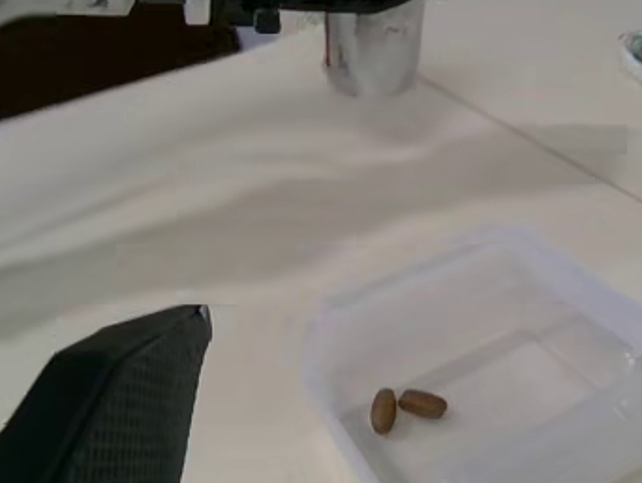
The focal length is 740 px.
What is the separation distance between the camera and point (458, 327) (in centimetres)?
31.2

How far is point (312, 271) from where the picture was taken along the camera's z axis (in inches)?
14.80

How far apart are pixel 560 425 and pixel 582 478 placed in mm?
22

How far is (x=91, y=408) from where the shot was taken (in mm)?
70

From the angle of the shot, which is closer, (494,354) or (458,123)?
(494,354)

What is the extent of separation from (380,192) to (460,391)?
17.9cm

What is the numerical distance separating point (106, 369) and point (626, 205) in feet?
1.133

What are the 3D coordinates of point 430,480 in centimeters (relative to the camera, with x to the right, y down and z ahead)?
(3.8, 8.2, 24.9)

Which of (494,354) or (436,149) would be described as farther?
(436,149)

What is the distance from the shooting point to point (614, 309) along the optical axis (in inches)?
11.46

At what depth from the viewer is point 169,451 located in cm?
8.7

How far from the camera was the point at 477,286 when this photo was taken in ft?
1.086

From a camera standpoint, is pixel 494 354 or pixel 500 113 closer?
pixel 494 354

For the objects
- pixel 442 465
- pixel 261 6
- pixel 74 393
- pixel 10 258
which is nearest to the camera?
pixel 74 393

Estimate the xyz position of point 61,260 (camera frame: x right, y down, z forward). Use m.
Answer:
(-0.149, 0.011, 0.445)

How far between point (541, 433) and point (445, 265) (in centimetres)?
12.5

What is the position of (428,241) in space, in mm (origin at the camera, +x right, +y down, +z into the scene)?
(56, 0, 379)

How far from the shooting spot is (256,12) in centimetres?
35.3

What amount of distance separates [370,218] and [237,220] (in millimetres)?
81

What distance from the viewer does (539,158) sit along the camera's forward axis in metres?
0.432

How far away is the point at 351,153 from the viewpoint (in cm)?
48.7

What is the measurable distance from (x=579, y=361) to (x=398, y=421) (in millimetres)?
75

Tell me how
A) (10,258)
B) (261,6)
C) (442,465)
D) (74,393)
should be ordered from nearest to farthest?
(74,393) → (442,465) → (261,6) → (10,258)
